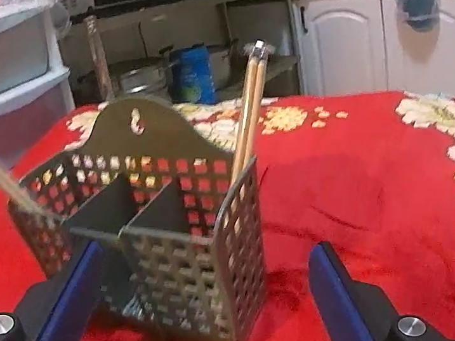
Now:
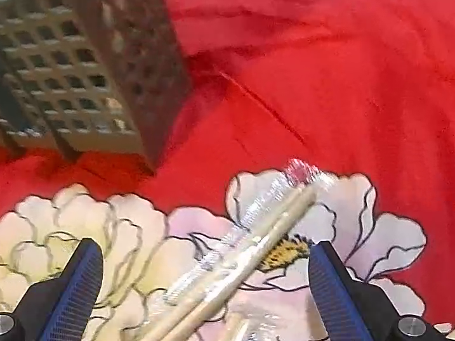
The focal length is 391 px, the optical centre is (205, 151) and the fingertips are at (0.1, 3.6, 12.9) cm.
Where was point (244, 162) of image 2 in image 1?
out of view
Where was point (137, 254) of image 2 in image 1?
out of view
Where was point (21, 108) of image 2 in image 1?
[136, 299]
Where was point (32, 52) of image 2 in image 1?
[165, 271]
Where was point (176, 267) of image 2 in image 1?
out of view
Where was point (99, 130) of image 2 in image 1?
[200, 329]
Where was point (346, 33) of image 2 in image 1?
[390, 268]
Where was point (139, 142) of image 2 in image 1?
out of view
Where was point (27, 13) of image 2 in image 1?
[172, 248]
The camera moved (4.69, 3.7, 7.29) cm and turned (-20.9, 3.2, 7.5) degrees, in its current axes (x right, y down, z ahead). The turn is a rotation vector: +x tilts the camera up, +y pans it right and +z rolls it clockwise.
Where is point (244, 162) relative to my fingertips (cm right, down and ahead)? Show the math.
Same point in image 1: out of view, so can't triangulate
Depth by eye ≈ 18.4 cm
Right of the camera = (x - centre x) * depth / focal length = (244 - 205) * 18.4 / 391 = 1.8 cm
Down from the camera = (y - centre y) * depth / focal length = (162 - 151) * 18.4 / 391 = 0.5 cm
From the fingertips = (right, down, depth) - fingertips = (1.8, 0.5, 18.4) - (0.1, 3.6, 12.9) = (1.7, -3.1, 5.5) cm
Between the fingers? no
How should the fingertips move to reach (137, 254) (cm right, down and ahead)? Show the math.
Same point in image 1: out of view, so can't triangulate
Depth by eye ≈ 16.5 cm
Right of the camera ≈ -3.0 cm
Down from the camera ≈ 4.5 cm
From the fingertips = (right, down, depth) - fingertips = (-3.0, 4.5, 16.5) - (0.1, 3.6, 12.9) = (-3.1, 0.9, 3.6) cm
Between the fingers? no
